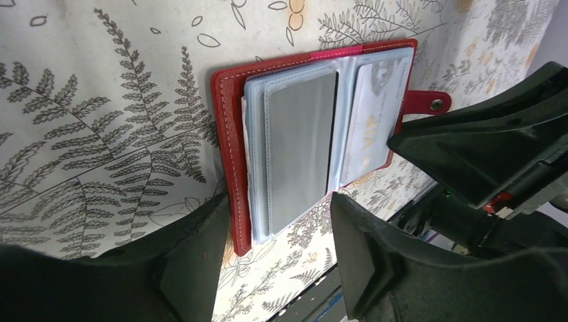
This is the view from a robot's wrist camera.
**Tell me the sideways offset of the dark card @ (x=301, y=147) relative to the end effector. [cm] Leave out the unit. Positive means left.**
-1.1

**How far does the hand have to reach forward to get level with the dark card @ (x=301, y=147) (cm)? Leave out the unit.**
2.8

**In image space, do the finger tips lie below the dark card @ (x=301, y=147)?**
yes

